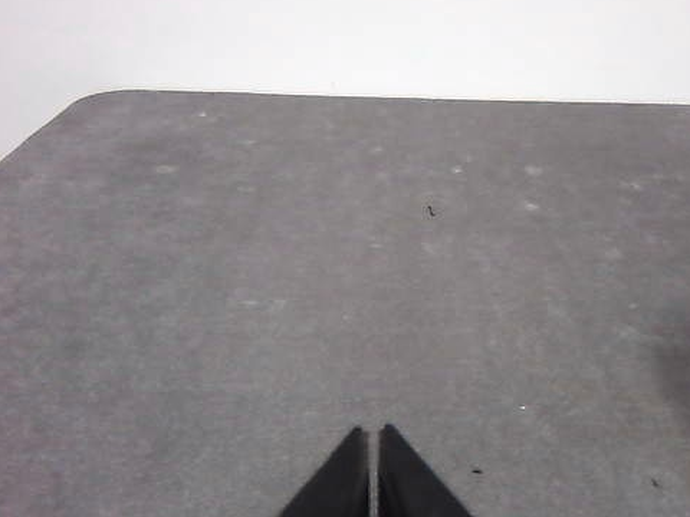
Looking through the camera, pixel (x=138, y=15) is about 674 millimeters away.
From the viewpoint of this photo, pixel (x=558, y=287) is 387 millimeters away.
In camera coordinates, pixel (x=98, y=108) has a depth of 671 millimeters.
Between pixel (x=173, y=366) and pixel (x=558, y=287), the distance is 225 millimeters.
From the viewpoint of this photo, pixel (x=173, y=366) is 322 millimeters away.
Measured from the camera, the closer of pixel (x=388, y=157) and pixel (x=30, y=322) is pixel (x=30, y=322).
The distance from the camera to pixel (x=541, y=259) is 418 millimeters.
